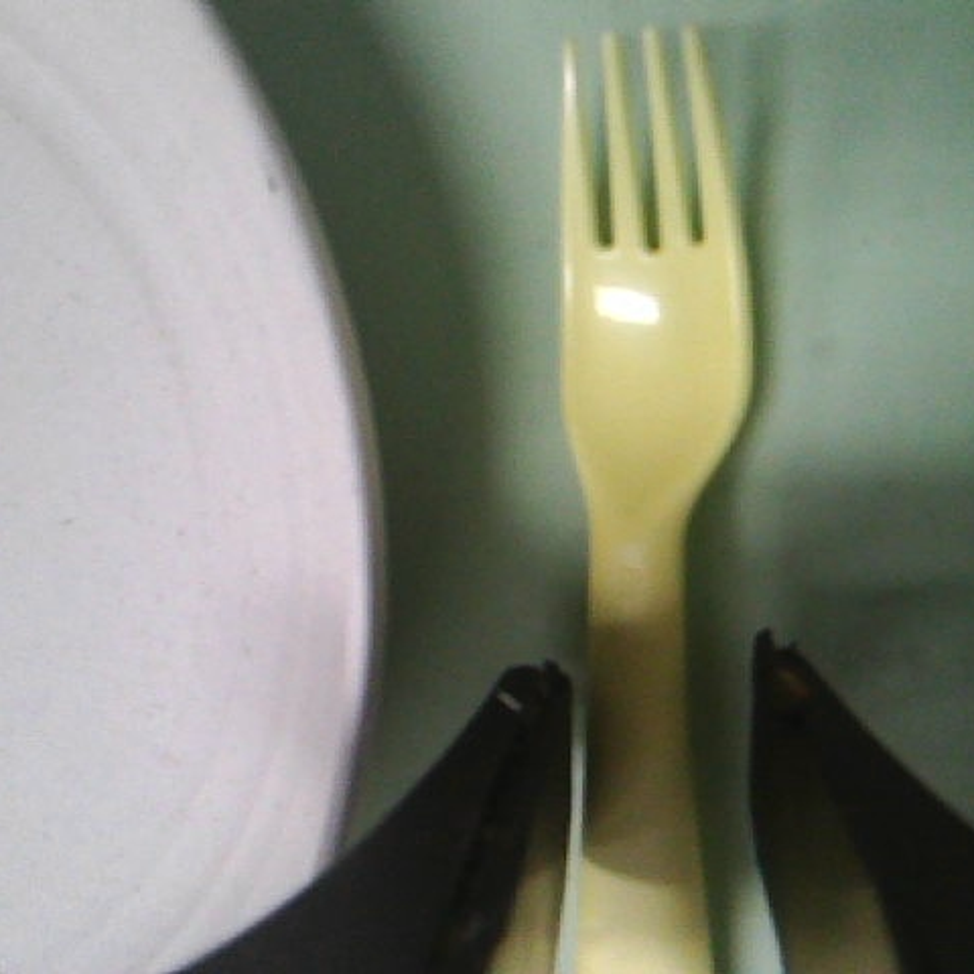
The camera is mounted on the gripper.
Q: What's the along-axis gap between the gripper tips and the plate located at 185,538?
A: Roughly 32 millimetres.
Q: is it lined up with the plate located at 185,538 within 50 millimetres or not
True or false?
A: False.
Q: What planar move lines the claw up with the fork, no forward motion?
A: 1 millimetre left and 50 millimetres up, roughly.
